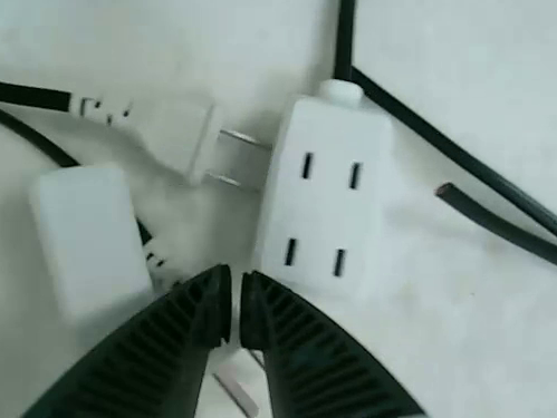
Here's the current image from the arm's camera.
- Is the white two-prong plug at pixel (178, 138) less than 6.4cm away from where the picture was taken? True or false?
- false
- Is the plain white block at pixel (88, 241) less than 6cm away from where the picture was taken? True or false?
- false
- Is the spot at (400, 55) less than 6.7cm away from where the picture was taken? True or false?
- false
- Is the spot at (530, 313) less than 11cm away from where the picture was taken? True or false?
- false
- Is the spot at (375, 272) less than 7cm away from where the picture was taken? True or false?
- false
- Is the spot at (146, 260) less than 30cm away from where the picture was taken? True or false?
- true
